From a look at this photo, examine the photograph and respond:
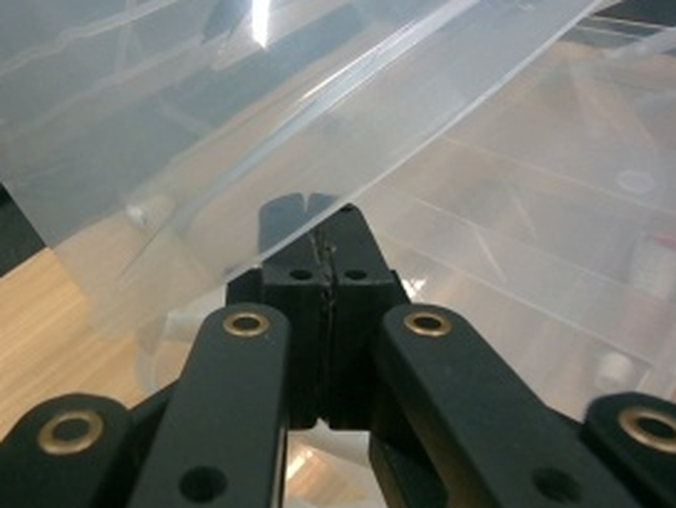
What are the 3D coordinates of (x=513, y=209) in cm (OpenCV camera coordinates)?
(12.4, -3.2, 40.4)

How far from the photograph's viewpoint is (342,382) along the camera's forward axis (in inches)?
3.63

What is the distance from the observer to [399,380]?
0.075 m

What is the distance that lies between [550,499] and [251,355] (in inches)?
1.47

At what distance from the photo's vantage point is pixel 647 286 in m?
0.357

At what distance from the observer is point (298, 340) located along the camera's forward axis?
0.089m

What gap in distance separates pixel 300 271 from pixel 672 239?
1.211 ft

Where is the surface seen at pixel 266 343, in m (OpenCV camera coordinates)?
(-0.010, 0.012, 0.074)

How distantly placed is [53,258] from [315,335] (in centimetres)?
38.1

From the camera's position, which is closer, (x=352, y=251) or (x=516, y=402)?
(x=516, y=402)

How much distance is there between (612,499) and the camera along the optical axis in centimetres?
5.3

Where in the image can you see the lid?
(238,87)

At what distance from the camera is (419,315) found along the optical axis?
0.084 metres

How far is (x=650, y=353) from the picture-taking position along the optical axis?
0.324 m

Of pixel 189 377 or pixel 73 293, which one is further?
pixel 73 293

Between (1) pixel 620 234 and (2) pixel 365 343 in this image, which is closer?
(2) pixel 365 343

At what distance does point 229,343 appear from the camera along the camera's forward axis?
0.073 metres

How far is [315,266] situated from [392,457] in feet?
0.108
